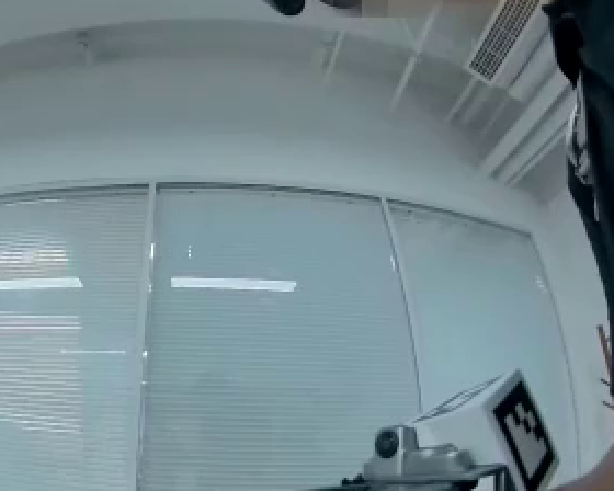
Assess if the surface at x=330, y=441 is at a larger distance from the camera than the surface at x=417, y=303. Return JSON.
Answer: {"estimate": false}
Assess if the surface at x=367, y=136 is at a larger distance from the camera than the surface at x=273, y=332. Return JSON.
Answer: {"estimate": true}
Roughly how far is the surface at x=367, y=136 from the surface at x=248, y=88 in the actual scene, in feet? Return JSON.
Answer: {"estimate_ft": 2.5}
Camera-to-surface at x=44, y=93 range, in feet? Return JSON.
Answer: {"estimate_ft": 5.7}
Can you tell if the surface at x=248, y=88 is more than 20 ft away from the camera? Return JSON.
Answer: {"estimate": false}
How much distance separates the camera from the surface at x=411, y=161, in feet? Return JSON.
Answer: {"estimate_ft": 6.9}
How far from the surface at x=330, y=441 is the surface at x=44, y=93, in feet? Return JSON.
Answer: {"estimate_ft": 8.3}
